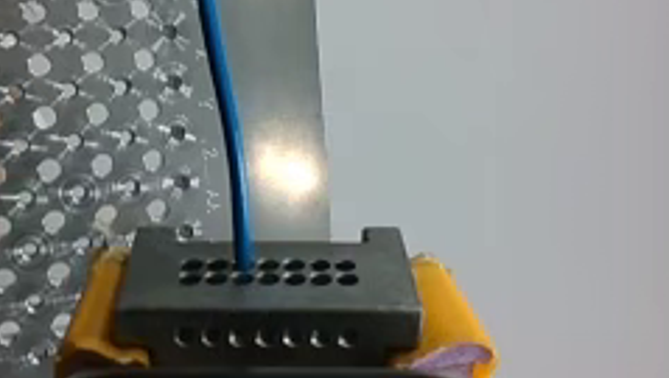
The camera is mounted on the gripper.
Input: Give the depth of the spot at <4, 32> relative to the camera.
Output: The spot at <4, 32> sits about 302mm away.
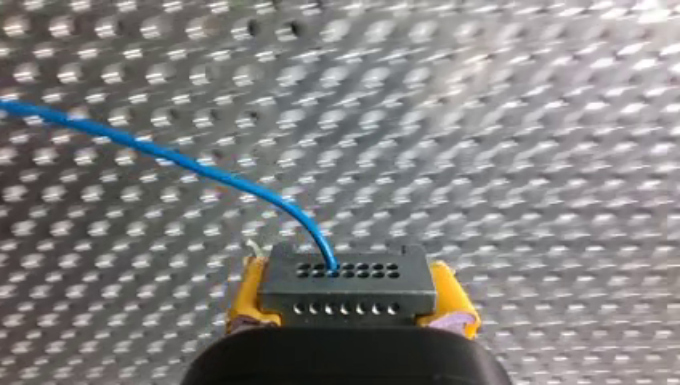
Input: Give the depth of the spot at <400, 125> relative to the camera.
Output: The spot at <400, 125> sits about 237mm away.
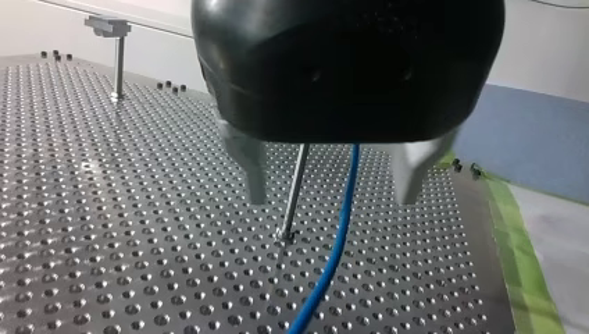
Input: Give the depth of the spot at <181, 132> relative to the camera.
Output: The spot at <181, 132> sits about 562mm away.
